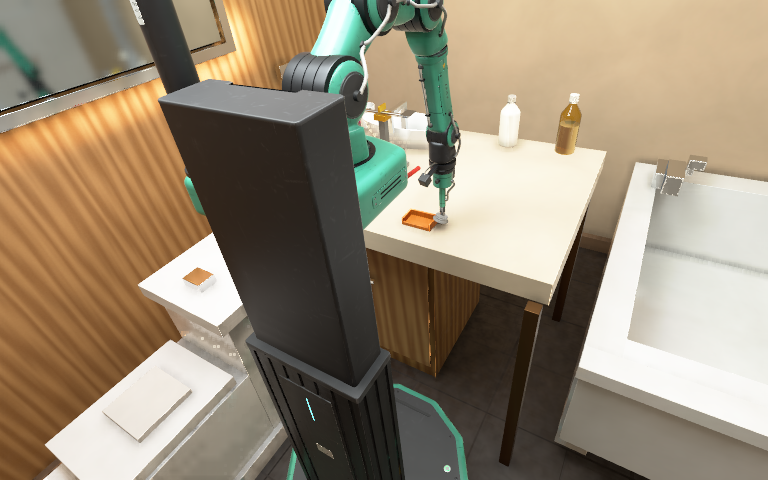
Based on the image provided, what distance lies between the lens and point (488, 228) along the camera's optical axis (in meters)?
1.160

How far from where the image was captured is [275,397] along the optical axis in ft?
3.124

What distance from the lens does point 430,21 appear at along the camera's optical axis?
2.499ft

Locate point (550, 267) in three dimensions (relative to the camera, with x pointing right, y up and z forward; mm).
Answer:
(403, -67, 1015)

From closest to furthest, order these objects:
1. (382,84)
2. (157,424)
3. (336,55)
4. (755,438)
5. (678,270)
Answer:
(336,55)
(755,438)
(157,424)
(678,270)
(382,84)

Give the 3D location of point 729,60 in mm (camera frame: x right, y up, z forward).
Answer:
(1327, 689, 1608)

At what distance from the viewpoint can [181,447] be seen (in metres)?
1.188

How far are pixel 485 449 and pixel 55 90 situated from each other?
1819mm

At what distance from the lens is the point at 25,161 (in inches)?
48.87

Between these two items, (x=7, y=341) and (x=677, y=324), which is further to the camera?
(x=677, y=324)

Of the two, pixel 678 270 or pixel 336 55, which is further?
pixel 678 270

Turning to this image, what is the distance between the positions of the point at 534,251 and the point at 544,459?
2.843 feet

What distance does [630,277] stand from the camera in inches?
54.27

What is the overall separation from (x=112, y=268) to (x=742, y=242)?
8.427 ft

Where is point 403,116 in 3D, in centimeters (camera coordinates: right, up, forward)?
(6.0, 38.3, 129.7)

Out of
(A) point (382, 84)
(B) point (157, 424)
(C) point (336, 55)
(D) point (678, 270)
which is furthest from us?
(A) point (382, 84)

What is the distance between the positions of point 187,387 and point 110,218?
2.243ft

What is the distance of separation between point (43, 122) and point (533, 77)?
6.376 feet

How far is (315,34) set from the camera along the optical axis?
6.972 ft

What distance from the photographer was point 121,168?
4.859 ft

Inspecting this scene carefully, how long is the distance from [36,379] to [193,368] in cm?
57.2

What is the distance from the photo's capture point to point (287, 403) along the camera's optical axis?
930mm

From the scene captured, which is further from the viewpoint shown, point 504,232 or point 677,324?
point 677,324
